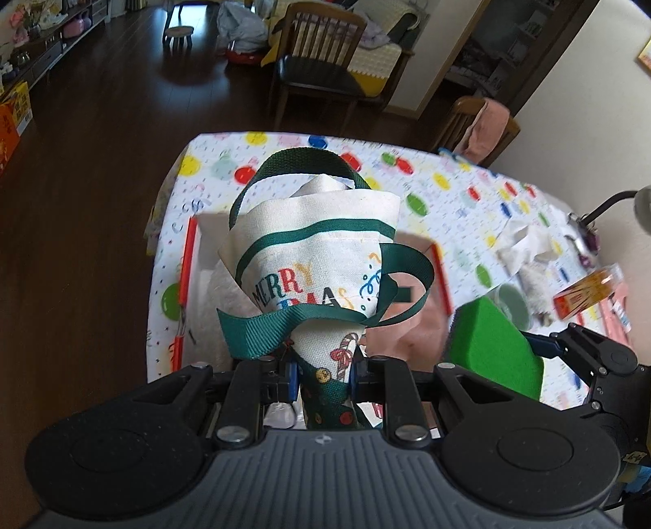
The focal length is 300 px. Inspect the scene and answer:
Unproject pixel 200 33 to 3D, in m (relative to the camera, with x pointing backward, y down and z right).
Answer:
(-2.118, -2.338, -1.186)

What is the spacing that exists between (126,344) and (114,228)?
0.51m

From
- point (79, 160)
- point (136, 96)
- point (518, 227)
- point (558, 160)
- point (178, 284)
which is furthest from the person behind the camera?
point (136, 96)

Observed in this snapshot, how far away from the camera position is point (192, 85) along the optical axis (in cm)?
165.5

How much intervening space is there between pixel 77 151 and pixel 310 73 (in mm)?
1324

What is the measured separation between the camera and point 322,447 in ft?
0.18

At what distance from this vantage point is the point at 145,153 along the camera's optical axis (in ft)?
4.22

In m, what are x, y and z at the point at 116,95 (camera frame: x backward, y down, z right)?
(-1.444, -1.185, -1.379)

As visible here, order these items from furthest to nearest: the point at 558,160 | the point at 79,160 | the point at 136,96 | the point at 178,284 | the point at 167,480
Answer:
the point at 136,96 → the point at 79,160 → the point at 558,160 → the point at 178,284 → the point at 167,480

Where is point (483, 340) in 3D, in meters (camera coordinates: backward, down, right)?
(-0.183, 0.047, 0.109)

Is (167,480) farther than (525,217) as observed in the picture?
No

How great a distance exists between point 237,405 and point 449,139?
1.30 metres

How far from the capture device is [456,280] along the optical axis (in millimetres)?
473

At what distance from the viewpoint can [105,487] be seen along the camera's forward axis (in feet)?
0.11

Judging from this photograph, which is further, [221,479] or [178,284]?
[178,284]

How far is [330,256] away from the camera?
0.390ft

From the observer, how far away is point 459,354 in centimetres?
17.8

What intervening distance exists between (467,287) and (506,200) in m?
0.35

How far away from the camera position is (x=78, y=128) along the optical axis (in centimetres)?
123.7

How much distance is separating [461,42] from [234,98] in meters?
1.63

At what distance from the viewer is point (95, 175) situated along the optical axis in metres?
1.14

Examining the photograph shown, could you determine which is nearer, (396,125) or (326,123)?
(326,123)

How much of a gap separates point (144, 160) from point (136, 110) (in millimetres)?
526
